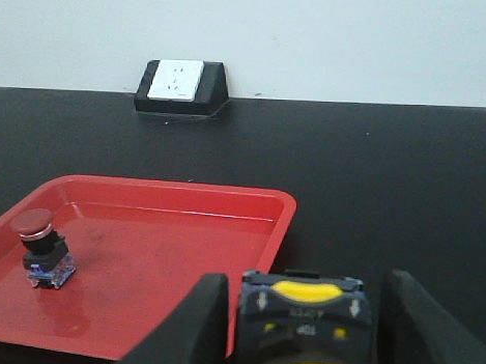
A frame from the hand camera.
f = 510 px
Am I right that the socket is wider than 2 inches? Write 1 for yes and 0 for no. 1
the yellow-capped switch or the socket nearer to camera the yellow-capped switch
